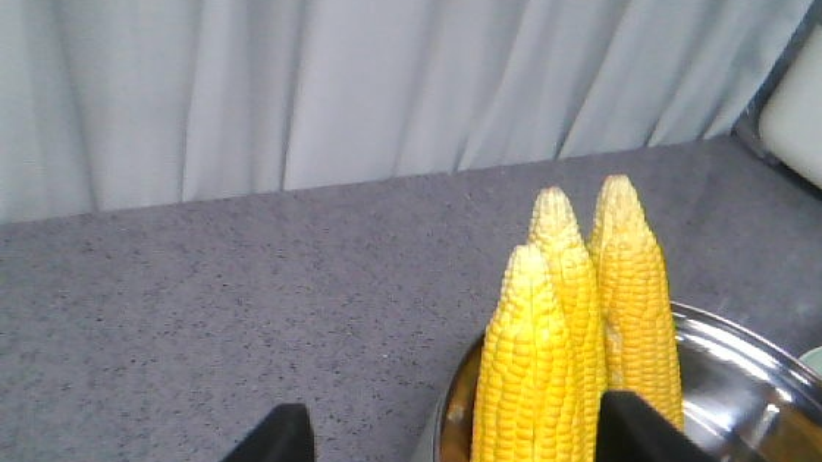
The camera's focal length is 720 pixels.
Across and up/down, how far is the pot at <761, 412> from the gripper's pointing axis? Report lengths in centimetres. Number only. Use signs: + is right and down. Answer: (17.5, 15.1)
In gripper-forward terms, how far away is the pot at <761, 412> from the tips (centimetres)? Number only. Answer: 23.9
